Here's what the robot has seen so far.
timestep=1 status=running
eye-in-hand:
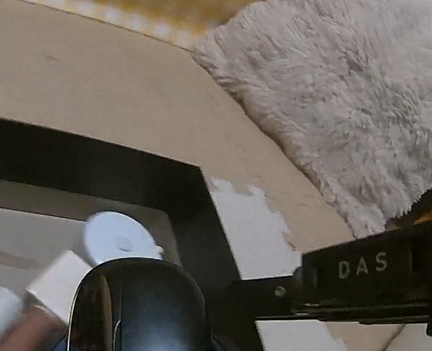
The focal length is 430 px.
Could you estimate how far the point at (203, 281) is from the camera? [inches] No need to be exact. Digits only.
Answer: 10
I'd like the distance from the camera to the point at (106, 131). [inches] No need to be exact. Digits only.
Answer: 14
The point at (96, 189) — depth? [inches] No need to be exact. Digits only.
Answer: 10
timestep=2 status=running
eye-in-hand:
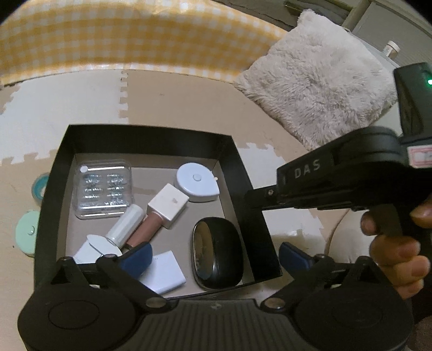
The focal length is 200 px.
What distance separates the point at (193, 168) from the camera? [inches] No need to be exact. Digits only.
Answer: 10
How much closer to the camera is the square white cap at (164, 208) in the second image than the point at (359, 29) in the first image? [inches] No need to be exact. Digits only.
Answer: 11
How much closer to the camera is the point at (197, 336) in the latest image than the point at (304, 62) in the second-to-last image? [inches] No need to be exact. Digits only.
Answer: 19
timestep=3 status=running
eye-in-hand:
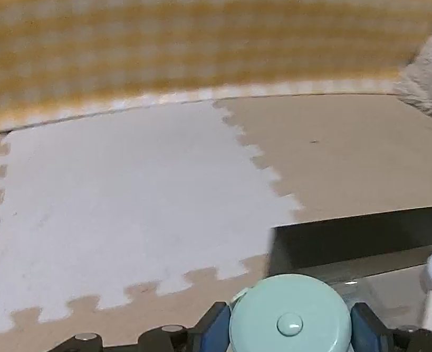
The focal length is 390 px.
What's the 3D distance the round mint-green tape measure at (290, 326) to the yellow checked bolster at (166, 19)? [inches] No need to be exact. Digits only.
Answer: 16
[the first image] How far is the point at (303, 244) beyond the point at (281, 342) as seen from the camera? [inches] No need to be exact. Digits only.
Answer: 5
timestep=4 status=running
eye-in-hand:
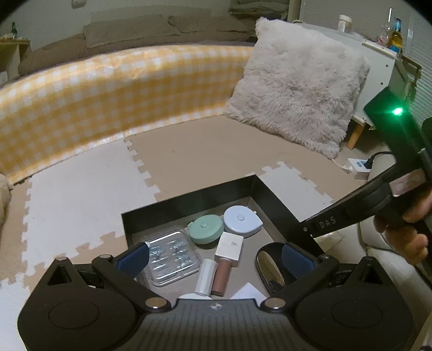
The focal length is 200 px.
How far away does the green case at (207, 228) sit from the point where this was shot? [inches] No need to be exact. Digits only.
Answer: 11
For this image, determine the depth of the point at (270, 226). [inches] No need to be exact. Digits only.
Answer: 12
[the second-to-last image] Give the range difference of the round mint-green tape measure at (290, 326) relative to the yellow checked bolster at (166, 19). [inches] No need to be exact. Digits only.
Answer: -12
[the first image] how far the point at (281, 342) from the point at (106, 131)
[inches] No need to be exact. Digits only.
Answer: 9
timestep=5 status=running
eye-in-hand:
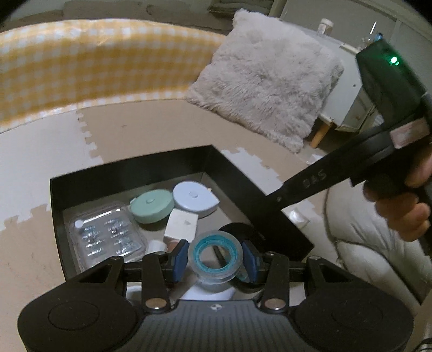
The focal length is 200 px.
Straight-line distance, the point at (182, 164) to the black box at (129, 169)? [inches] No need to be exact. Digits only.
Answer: 3
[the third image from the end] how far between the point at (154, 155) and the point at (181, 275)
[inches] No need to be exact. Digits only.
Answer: 7
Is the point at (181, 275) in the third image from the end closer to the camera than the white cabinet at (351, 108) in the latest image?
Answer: yes
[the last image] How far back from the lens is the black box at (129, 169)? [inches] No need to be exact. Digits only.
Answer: 8
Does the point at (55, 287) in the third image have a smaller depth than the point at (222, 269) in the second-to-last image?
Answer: no
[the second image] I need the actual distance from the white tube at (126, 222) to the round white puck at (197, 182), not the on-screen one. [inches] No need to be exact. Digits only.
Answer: 4
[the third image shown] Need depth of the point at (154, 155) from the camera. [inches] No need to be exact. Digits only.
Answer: 17
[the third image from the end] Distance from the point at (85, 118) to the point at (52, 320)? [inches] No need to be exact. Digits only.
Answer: 12
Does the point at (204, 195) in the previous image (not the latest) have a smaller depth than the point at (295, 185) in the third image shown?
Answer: yes
